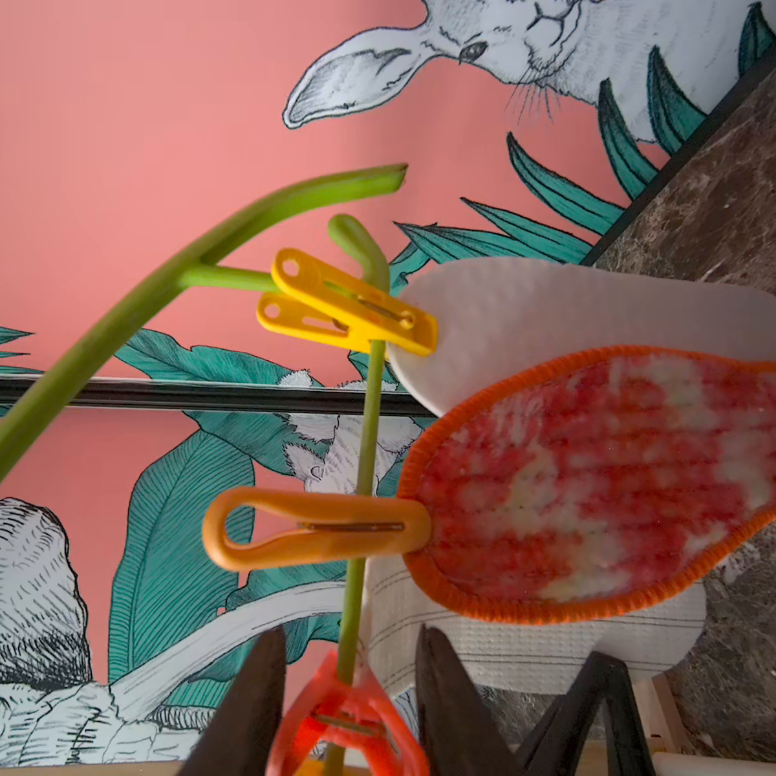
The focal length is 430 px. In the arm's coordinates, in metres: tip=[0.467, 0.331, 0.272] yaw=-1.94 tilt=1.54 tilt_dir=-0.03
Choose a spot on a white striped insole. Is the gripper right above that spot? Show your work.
White striped insole: at (536, 646)
Spot straight below the gripper: (347, 647)
Offset right in the picture ≈ -0.094 m, after correcting for the viewing angle (in raw pixels, the point is right of the landing spot)
Offset up in the picture ≈ 0.030 m
Picture right, in the arm's axes = (cos(yaw), sin(yaw)) = (cos(-1.94), sin(-1.94)) = (-0.361, -0.933)
Picture up, in the arm's axes = (-sin(yaw), cos(yaw)) = (0.933, -0.361)
Move = offset right × picture right + offset up × picture up = -0.094 × (-0.361, -0.933) + 0.030 × (0.933, -0.361) = (0.062, 0.077) m
Target = tip + move = (0.467, 0.331) + (0.062, 0.077) = (0.529, 0.408) m
Distance to move = √(0.062² + 0.077²) = 0.099 m
Lined up (within 0.02 m)? 0.099 ≥ 0.02, so no
